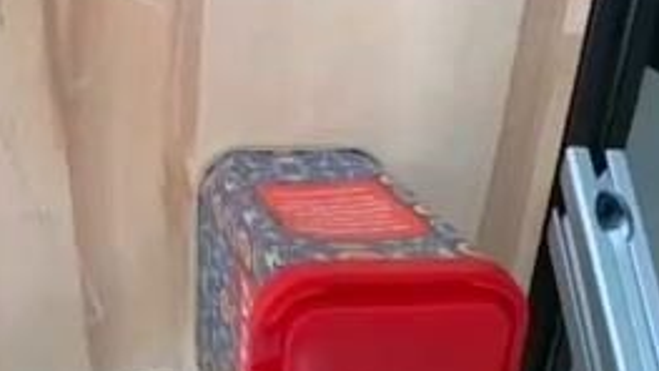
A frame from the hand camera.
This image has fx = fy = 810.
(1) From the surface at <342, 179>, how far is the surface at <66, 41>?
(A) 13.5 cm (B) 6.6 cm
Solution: (B)
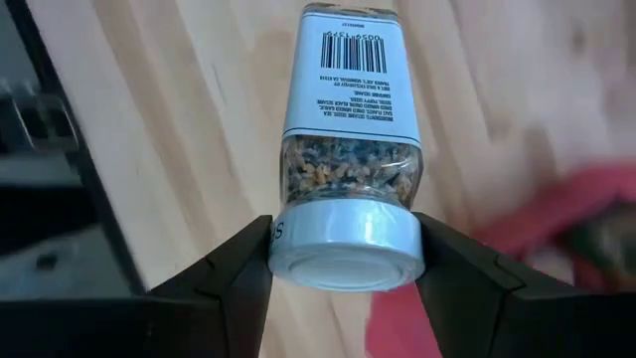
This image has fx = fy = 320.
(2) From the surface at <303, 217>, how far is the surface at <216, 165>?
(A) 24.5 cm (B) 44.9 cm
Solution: (A)
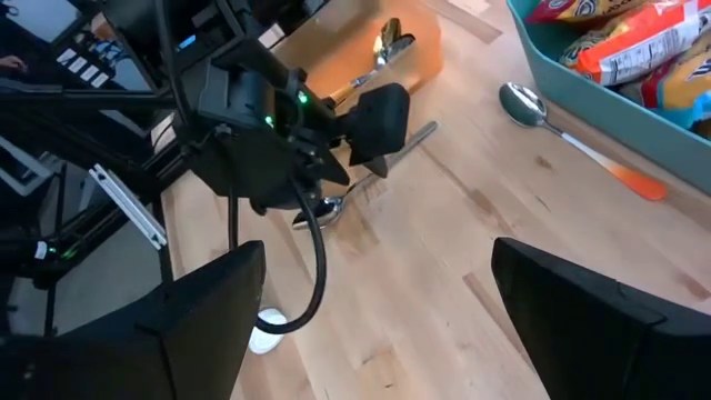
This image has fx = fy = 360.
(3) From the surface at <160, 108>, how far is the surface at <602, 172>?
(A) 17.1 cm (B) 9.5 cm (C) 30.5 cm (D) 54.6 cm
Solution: (D)
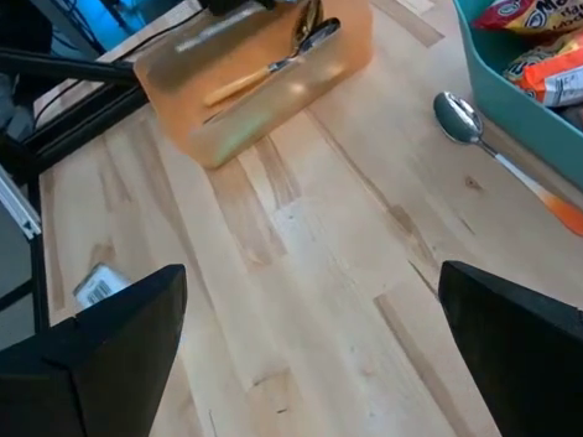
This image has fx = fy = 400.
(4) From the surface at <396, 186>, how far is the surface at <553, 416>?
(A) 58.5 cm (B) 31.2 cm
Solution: (B)
